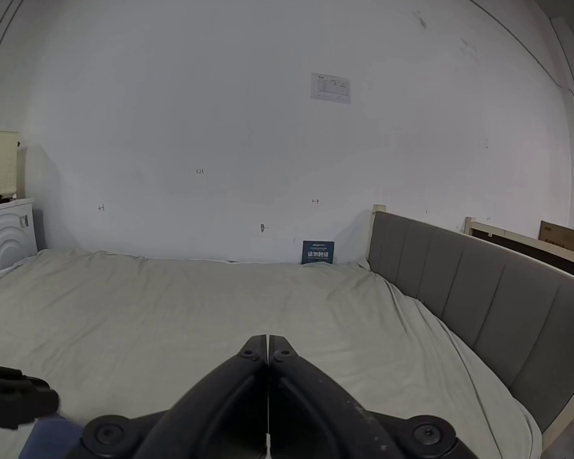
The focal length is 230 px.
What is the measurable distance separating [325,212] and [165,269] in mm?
856

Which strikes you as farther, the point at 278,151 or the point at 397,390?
the point at 278,151

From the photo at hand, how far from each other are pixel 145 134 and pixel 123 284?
2.652 feet

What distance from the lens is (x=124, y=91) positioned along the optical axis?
0.958 metres

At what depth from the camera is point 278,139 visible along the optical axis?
113.2 cm

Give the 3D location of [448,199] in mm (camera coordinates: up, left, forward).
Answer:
(211, -1103, 1321)

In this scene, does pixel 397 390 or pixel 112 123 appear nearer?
pixel 397 390

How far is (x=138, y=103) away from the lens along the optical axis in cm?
98.9

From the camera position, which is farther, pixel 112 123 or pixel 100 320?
pixel 112 123

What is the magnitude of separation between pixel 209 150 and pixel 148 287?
2.407 feet

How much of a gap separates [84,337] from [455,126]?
2161mm

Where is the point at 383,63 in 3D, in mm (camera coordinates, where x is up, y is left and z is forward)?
(1026, -611, 1106)

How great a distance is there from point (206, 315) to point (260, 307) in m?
0.177

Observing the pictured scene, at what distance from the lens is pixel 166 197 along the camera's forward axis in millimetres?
1112

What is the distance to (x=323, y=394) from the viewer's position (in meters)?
0.060

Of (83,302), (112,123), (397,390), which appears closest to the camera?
(397,390)

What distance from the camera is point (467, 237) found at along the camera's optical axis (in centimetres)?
53.8

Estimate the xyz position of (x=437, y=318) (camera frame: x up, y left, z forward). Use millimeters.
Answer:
(-269, -474, 583)

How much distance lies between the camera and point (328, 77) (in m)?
1.096

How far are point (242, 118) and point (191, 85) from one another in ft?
1.162

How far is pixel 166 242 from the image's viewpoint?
45.35 inches

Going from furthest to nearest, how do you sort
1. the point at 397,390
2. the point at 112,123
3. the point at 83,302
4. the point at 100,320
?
the point at 112,123, the point at 83,302, the point at 100,320, the point at 397,390

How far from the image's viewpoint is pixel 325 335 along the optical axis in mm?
583
